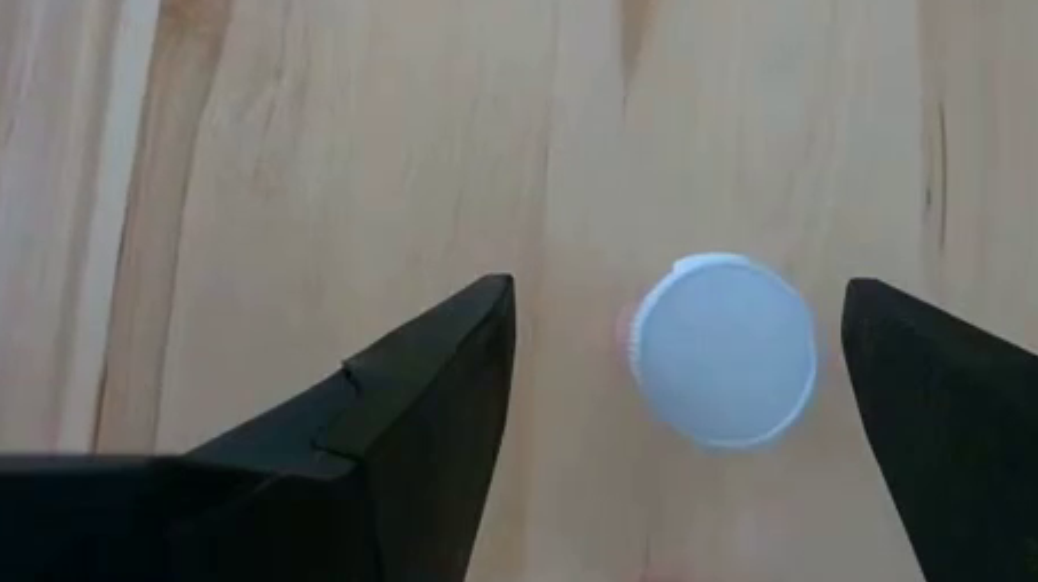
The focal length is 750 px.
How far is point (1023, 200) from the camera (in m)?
0.183
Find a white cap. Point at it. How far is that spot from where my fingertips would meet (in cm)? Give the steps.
Where the fingertips would meet: pixel (694, 314), depth: about 11.0 cm
White cap: pixel (720, 337), depth: about 10.7 cm
Forward = object depth - fingertip depth = 10.7 - 11.0 = -0.3 cm
Right of the fingertips: about 0.4 cm
Down from the fingertips: about 0.3 cm
Straight-line distance = sqrt(forward^2 + right^2 + down^2) = sqrt((-0.3)^2 + 0.4^2 + 0.3^2) = 0.6 cm
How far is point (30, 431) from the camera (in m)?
0.154
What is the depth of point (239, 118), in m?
0.167
